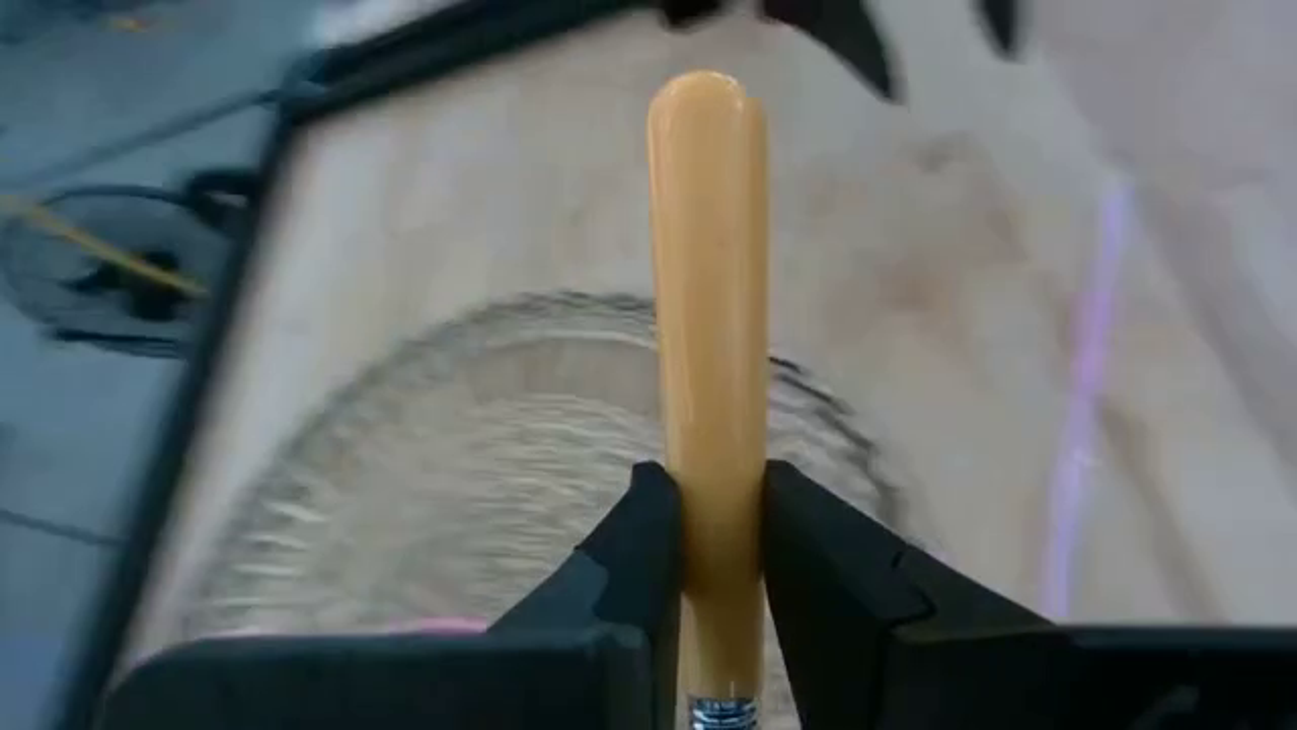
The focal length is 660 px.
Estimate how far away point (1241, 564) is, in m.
0.219
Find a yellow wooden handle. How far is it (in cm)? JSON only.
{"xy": [704, 114], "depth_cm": 8.8}
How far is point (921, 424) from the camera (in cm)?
27.5
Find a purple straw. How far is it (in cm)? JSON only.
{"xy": [1115, 213], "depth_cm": 29.1}
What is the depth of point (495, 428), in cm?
33.8
